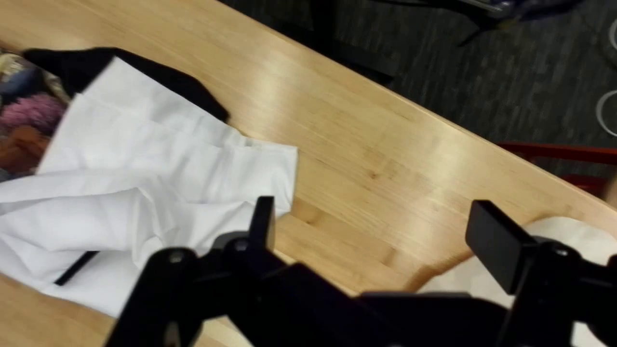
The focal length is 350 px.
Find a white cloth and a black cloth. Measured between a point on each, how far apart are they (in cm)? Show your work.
White cloth: at (151, 181), depth ≈ 41.9 cm
Black cloth: at (75, 65), depth ≈ 44.2 cm
Difference across the image ≈ 17.8 cm
Depth difference = 44.2 - 41.9 = 2.3 cm
Distance = √(difference across the image² + depth difference²) = √(17.8² + 2.3²) = 17.9 cm
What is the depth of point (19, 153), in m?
0.436
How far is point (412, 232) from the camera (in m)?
0.464
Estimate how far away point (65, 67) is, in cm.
43.8
